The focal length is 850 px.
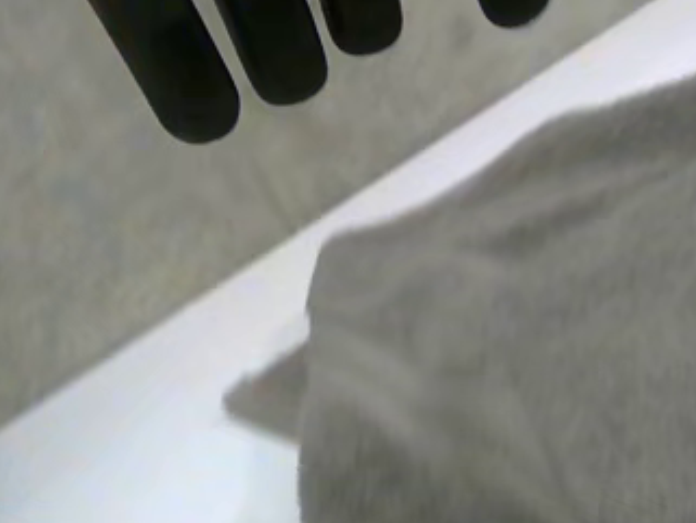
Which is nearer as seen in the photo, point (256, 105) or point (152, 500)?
point (152, 500)

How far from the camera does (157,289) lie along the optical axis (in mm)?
675

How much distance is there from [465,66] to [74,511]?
482mm

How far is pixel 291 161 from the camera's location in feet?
2.297

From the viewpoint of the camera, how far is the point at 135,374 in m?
0.596

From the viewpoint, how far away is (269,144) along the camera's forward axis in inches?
27.22

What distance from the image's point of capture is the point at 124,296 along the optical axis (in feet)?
2.188

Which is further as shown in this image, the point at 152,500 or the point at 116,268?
the point at 116,268

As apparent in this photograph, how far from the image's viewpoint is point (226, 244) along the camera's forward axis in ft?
2.264

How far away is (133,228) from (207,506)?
1.060 feet

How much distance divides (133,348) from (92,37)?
0.228 metres

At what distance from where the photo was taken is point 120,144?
650mm

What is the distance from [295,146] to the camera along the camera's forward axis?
0.699 meters

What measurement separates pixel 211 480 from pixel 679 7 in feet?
1.920

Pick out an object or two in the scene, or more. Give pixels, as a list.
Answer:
- towel [636, 402]

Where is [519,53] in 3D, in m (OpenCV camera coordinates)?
(0.158, -0.193, 0.765)

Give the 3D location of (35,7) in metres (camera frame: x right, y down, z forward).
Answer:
(-0.217, -0.179, 0.615)
